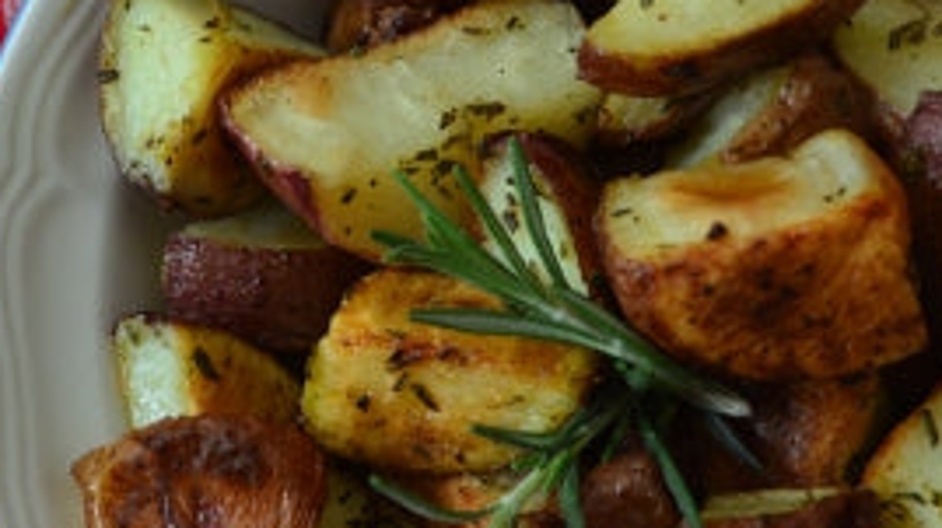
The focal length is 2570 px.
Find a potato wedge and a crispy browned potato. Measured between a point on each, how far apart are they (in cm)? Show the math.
Potato wedge: at (411, 113), depth: about 39.8 cm
Crispy browned potato: at (768, 260), depth: about 36.4 cm
Offset across the image: about 5.5 cm
Depth offset = 39.8 - 36.4 = 3.4 cm
Distance = sqrt(offset across the image^2 + depth offset^2) = sqrt(5.5^2 + 3.4^2) = 6.5 cm
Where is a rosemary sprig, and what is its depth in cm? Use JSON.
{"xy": [541, 463], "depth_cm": 38.4}
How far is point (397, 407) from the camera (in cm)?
39.4
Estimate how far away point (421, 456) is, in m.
0.40
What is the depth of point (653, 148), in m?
0.41
